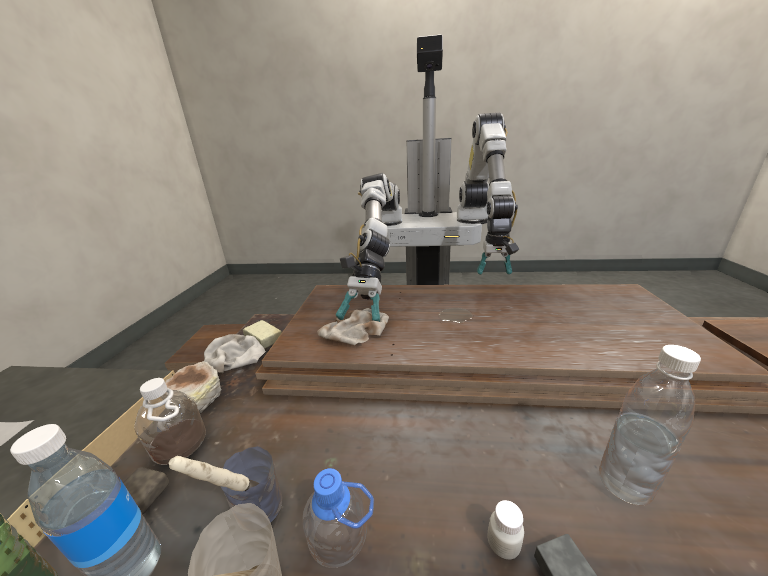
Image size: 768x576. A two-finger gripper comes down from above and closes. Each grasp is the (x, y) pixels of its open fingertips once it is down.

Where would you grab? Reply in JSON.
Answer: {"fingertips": [[480, 518], [533, 546]]}

